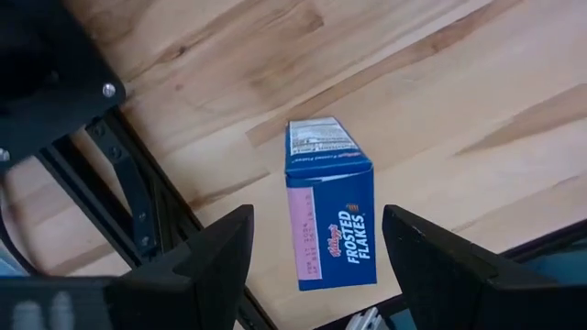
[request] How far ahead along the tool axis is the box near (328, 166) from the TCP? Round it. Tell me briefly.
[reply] 0.04 m from the fingertips.
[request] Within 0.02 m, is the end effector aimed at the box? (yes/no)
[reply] Yes.
